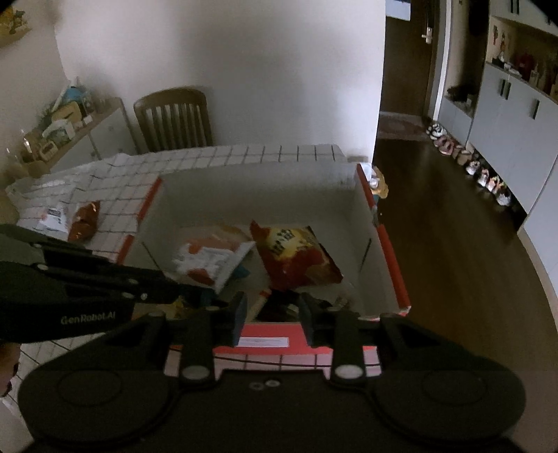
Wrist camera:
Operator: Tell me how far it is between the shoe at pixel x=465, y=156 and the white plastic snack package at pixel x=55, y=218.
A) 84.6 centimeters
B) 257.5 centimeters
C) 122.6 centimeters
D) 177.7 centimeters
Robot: B
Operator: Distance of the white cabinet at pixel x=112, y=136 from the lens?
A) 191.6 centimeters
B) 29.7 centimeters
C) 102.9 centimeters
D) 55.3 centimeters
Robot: C
